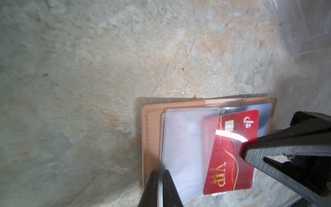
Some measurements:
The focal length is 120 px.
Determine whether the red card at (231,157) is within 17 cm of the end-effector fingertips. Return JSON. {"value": true}
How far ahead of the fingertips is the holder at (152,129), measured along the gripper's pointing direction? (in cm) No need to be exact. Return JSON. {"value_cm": 1}
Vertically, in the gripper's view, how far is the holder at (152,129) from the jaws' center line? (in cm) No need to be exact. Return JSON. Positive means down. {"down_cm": -4}
